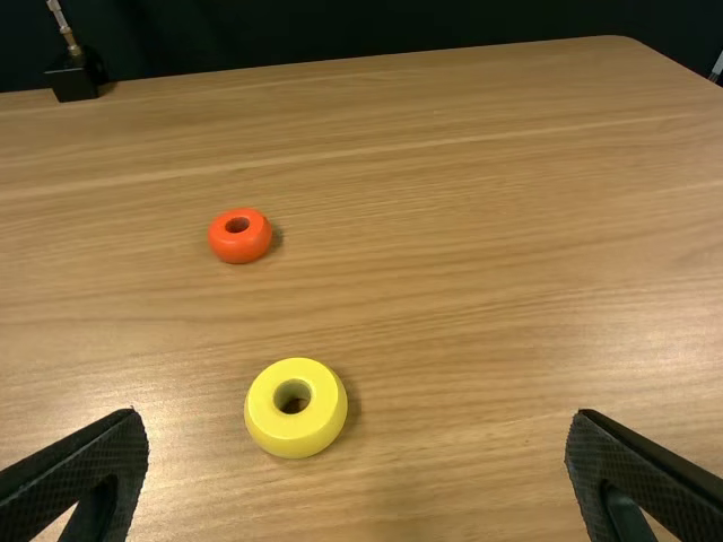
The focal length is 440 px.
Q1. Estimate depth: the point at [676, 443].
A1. 20.3 cm.

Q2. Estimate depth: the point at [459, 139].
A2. 41.0 cm.

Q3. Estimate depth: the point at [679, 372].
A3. 23.0 cm.

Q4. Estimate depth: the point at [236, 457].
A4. 20.7 cm.

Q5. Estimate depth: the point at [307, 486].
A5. 19.7 cm.

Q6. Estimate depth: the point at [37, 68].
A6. 62.3 cm.

